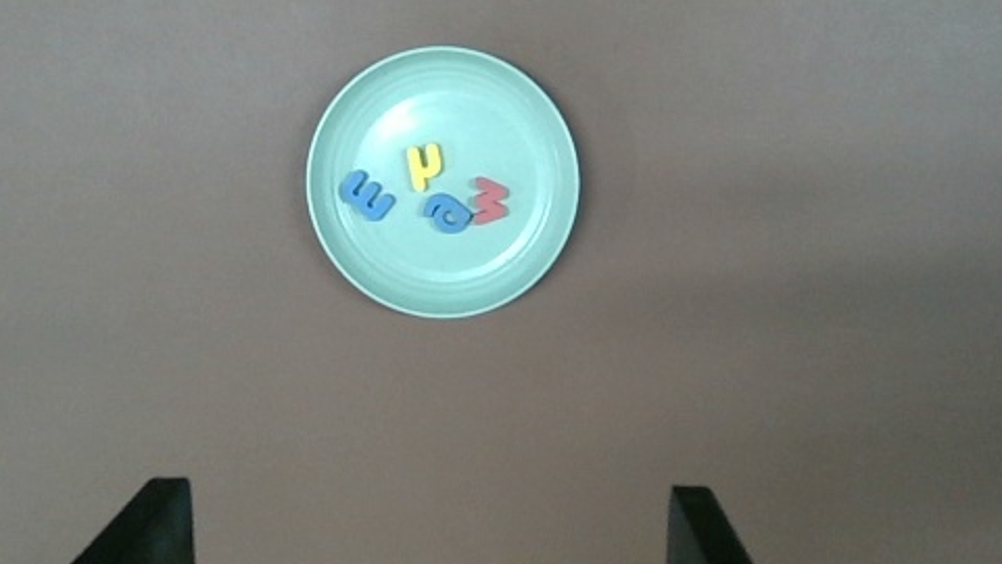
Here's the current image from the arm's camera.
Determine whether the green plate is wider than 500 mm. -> No
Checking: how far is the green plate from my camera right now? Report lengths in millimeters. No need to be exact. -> Approx. 614 mm
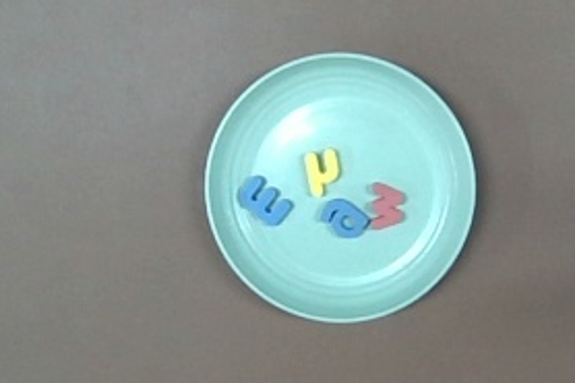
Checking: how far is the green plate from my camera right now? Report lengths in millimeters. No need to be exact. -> Approx. 620 mm
